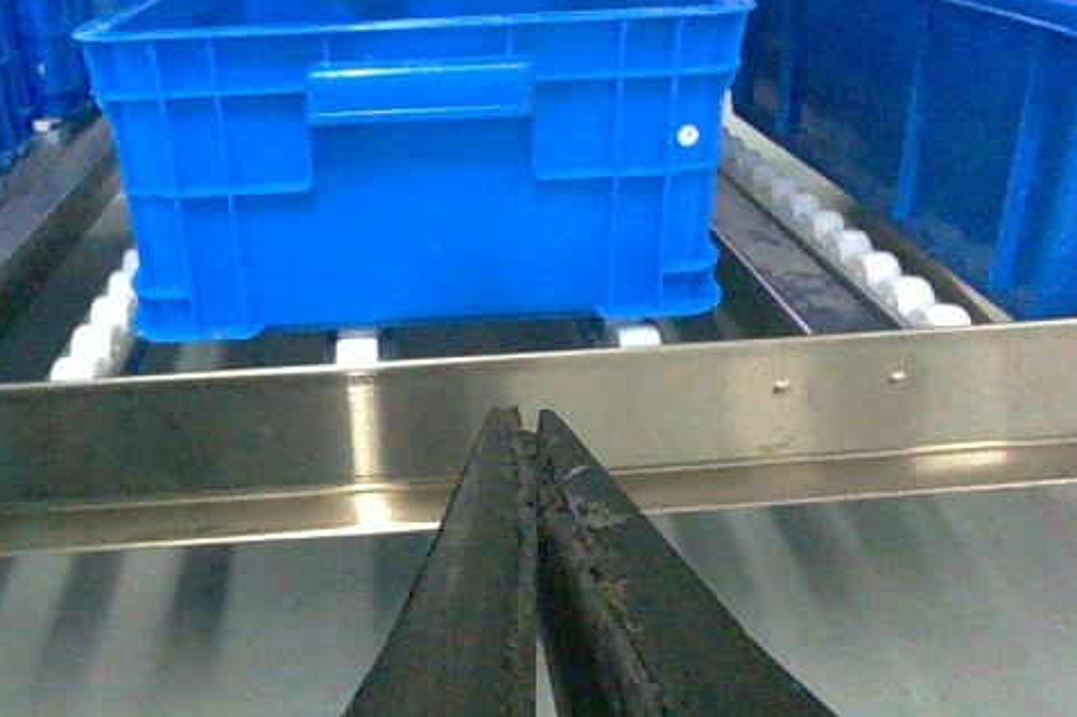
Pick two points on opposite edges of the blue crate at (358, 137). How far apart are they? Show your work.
Physical size ~ 29.2 cm
Opposite edges: (118, 150), (721, 118)
Size in pixels = sqrt((721 - 118)**2 + (150 - 118)**2) = 604 px
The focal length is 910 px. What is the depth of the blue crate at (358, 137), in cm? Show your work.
Distance from the camera = focal length * physical size / size in pixels = 910 * 29.2 / 604 = 44.0 cm
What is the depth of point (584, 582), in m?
0.075
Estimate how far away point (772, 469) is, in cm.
45.4
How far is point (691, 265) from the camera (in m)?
0.467
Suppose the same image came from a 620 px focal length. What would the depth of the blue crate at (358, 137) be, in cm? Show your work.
Distance from the camera = focal length * physical size / size in pixels = 620 * 29.2 / 604 = 30.0 cm
